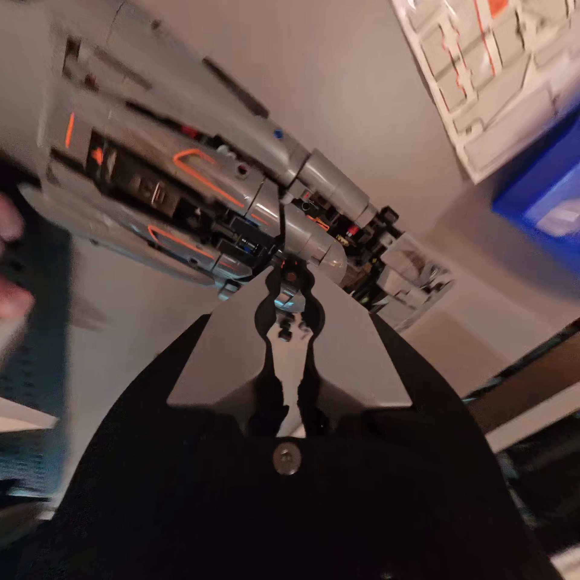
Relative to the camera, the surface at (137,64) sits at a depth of 10.1 centimetres.
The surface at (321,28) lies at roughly 14.7 centimetres from the camera.
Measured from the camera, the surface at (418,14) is 14.4 centimetres away.
